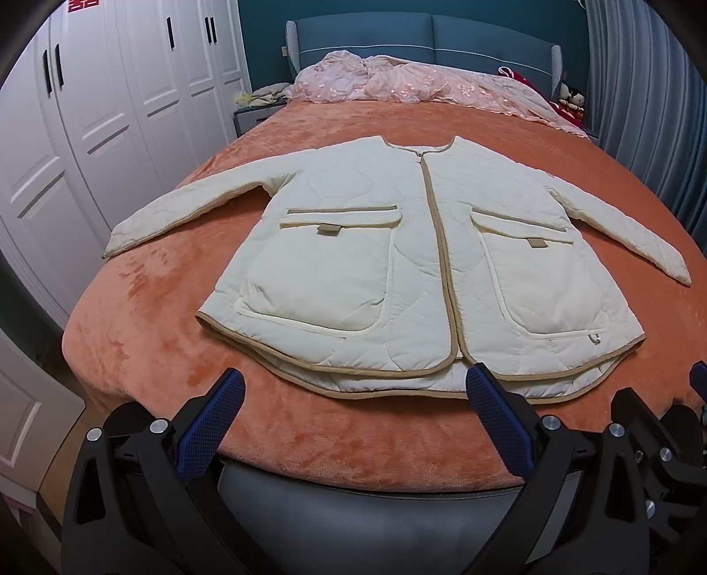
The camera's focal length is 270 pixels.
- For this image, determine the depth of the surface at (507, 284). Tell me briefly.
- 25.5 cm from the camera.
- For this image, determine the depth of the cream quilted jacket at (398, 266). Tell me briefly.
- 28.9 cm from the camera.
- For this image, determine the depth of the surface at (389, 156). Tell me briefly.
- 51.1 cm from the camera.
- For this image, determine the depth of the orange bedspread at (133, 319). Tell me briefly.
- 27.2 cm from the camera.
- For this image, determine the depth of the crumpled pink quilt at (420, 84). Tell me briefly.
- 107.8 cm from the camera.
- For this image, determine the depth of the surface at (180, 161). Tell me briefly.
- 118.0 cm from the camera.
